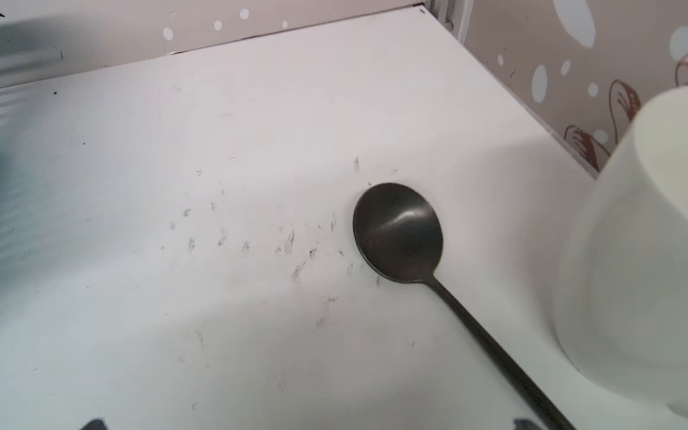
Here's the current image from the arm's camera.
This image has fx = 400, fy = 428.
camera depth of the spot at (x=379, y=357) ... 0.20 metres
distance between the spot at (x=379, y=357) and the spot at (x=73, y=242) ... 0.19 metres
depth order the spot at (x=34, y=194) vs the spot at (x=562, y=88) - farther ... the spot at (x=562, y=88)
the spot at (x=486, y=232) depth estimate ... 0.24 metres
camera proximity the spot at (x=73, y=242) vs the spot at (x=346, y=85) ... the spot at (x=73, y=242)
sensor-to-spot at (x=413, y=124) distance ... 0.31 metres
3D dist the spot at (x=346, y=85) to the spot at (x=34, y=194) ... 0.25 metres
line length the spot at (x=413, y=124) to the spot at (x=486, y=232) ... 0.10 metres
